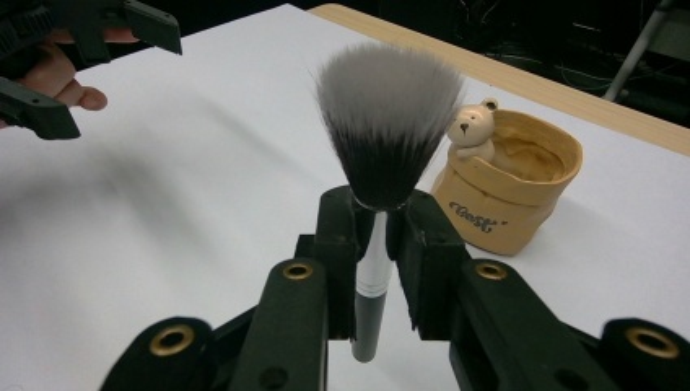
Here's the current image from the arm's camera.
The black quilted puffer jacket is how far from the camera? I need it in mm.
not found
How far is the spot at (x=558, y=106) located from the spot at (x=241, y=329)? I need it in mm.
469 millimetres
please estimate depth for the spot at (x=28, y=217)
I need it in mm.
295 millimetres
Identify whichever of the brush and the spot at (x=186, y=116) lies farther from the camera.
the spot at (x=186, y=116)
